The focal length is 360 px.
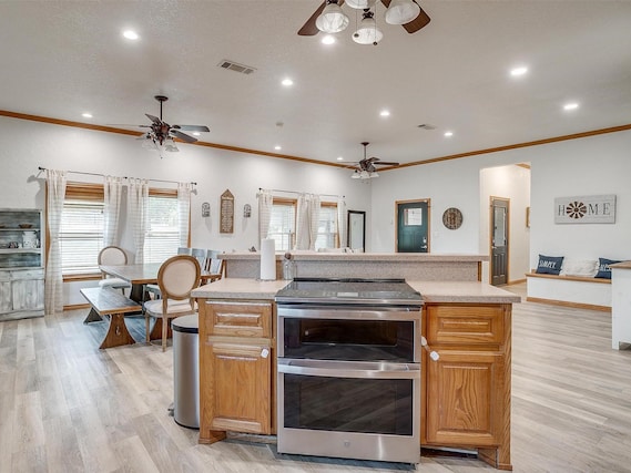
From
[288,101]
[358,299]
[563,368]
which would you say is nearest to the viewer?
[358,299]

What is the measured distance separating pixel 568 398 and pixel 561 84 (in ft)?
11.1

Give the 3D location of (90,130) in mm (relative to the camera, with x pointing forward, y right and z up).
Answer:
(5532, -3546, 1673)

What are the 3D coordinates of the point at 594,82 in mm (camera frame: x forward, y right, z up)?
(4163, 3123, 1725)

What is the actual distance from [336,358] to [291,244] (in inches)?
244

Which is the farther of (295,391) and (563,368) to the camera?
(563,368)

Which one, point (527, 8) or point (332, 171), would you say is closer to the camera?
point (527, 8)

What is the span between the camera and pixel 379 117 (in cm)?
537

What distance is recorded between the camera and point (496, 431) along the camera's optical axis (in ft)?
6.30

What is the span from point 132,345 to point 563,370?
428cm

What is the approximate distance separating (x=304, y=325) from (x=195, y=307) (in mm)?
2480

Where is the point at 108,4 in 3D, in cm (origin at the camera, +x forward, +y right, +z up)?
(262, -154, 172)

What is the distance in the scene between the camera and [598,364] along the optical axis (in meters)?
3.48

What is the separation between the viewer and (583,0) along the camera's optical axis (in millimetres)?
2683

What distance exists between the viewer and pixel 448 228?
820 cm

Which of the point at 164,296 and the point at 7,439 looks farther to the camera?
the point at 164,296

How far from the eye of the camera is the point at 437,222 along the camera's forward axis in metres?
8.40

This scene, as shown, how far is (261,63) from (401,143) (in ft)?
13.1

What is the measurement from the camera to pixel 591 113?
205 inches

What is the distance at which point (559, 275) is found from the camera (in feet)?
20.6

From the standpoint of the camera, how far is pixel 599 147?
607 centimetres

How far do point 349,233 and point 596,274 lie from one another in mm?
4945

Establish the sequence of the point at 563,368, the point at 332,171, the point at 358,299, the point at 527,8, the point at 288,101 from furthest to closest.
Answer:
the point at 332,171 > the point at 288,101 > the point at 563,368 > the point at 527,8 > the point at 358,299
